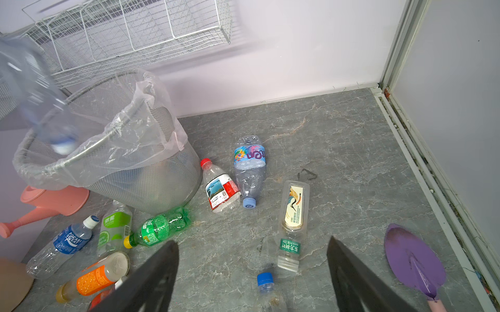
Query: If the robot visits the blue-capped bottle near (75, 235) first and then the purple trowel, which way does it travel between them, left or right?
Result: Right.
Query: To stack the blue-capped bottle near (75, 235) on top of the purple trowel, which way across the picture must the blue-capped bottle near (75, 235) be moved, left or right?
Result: Right.
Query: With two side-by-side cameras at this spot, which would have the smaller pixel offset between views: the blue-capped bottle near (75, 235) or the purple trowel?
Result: The blue-capped bottle.
